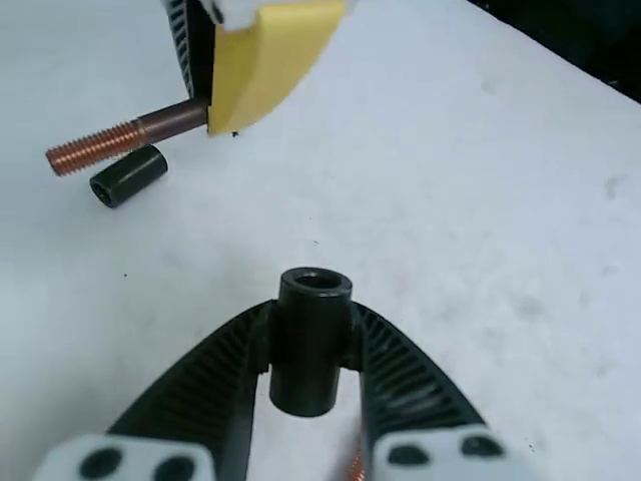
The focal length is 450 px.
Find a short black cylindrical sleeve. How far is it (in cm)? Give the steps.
Location: (311, 342)
Edge pixels: (301, 416), (318, 267)
Size in pixels = sqrt((318 - 301)^2 + (416 - 267)^2) = 150 px
True size ≈ 4.2 cm
Depth = focal length * true size / size in pixels = 450 * 4.2 / 150 = 12.6 cm
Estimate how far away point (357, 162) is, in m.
0.280
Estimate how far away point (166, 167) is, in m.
0.239
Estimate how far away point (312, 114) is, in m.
0.296
